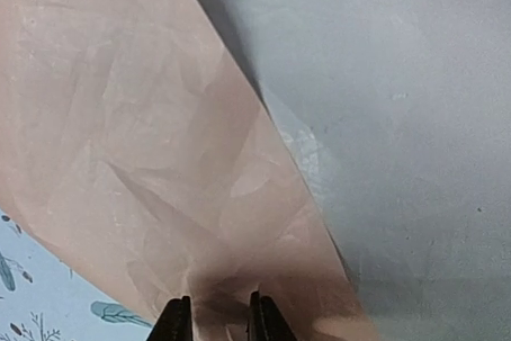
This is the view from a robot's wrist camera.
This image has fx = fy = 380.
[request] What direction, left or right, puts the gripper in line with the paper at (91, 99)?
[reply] left
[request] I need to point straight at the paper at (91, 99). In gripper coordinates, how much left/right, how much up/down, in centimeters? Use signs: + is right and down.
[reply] -3.6, -4.7
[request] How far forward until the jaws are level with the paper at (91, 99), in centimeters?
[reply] 3.5
